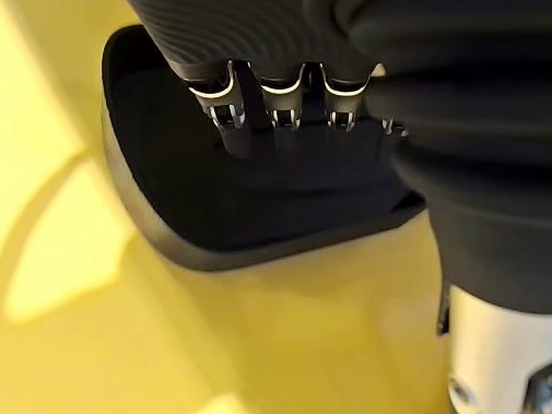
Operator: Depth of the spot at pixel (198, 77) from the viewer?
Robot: The depth is 0.12 m.
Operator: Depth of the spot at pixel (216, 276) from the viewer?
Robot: The depth is 0.21 m.
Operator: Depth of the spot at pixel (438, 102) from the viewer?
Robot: The depth is 0.05 m.
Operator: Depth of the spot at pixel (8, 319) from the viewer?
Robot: The depth is 0.18 m.
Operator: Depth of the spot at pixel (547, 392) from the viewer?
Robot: The depth is 0.06 m.
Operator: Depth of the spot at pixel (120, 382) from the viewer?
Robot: The depth is 0.18 m.
